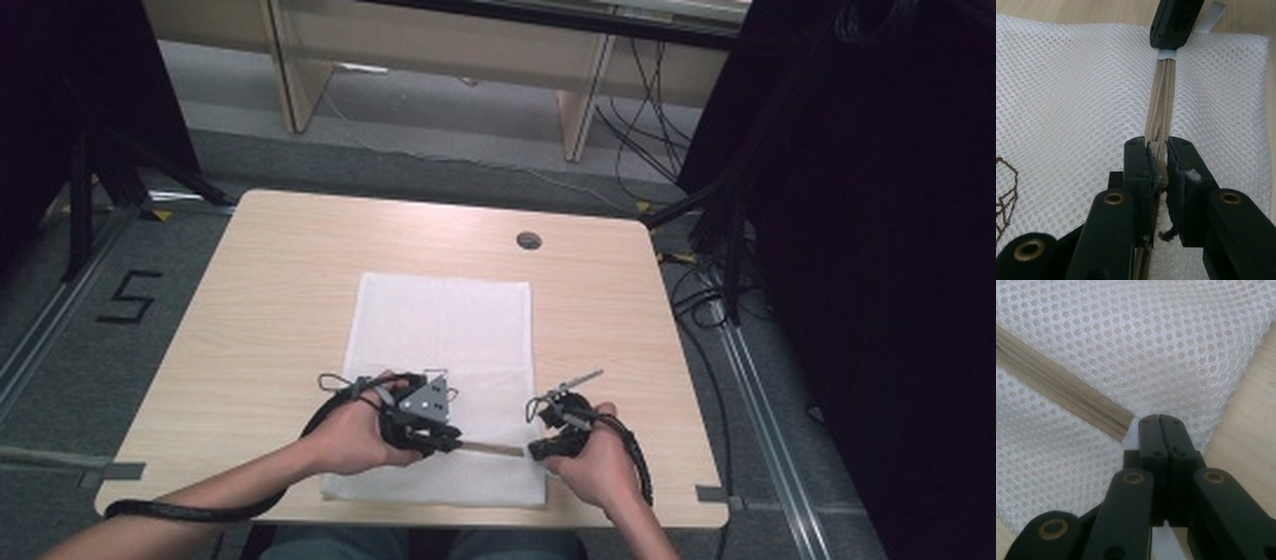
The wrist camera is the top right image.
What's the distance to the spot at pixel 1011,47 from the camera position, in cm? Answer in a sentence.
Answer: The camera is separated from the spot at pixel 1011,47 by 19.4 cm.
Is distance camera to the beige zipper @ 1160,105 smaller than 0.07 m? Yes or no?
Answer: no
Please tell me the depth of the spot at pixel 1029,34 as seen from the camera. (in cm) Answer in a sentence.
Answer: Relative to the camera, the spot at pixel 1029,34 sits at a depth of 20.1 cm.
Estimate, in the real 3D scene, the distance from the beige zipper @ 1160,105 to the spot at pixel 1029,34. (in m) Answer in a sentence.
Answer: The segment joining the beige zipper @ 1160,105 and the spot at pixel 1029,34 has a length of 0.123 m.
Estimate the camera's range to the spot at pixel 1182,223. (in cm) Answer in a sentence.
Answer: Measured from the camera, the spot at pixel 1182,223 is 7.6 cm away.
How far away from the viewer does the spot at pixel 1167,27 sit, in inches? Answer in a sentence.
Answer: The estimated depth of the spot at pixel 1167,27 from the camera is 6.8 in.
